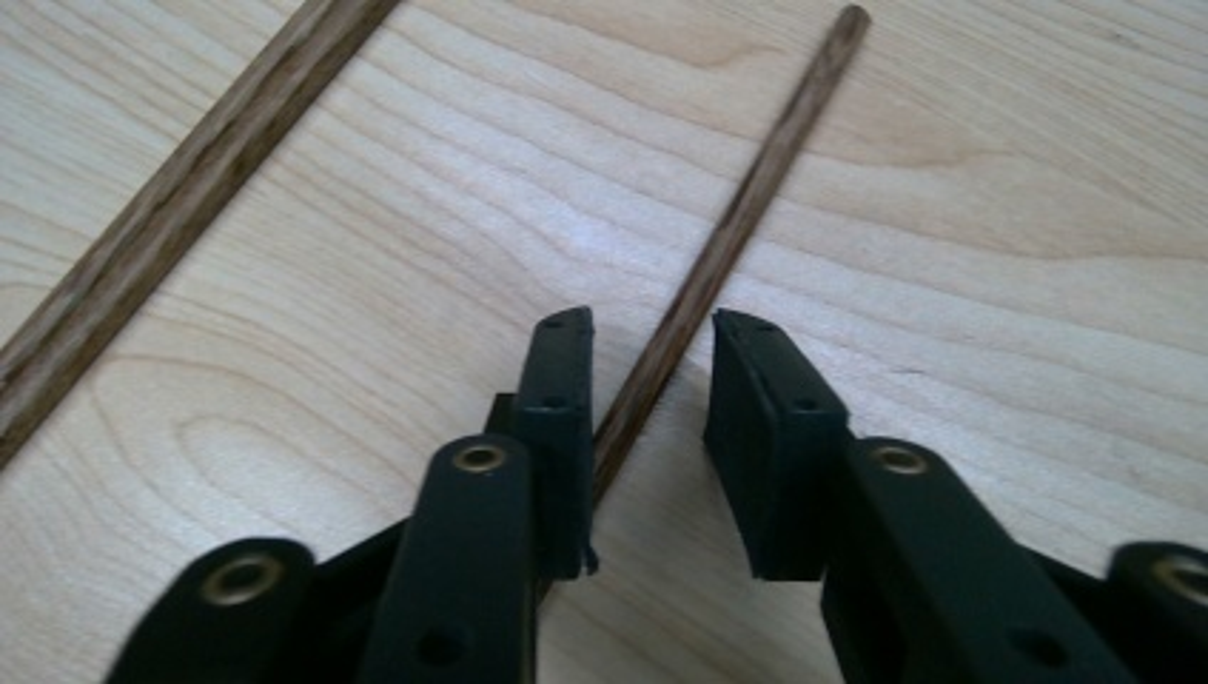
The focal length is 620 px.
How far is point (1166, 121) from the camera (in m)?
0.133
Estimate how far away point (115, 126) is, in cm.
13.0
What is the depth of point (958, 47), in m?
0.139
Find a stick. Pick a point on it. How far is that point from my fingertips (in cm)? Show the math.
Where the fingertips would meet: pixel (651, 377), depth ≈ 11.2 cm
Stick: pixel (55, 346), depth ≈ 11.3 cm
Ahead = object depth - fingertip depth = 11.3 - 11.2 = 0.1 cm
Right of the fingertips ≈ -11.0 cm
Down from the fingertips ≈ -0.6 cm
Total distance = sqrt(ahead^2 + right^2 + down^2) = sqrt(0.1^2 + (-11.0)^2 + (-0.6)^2) = 11.0 cm
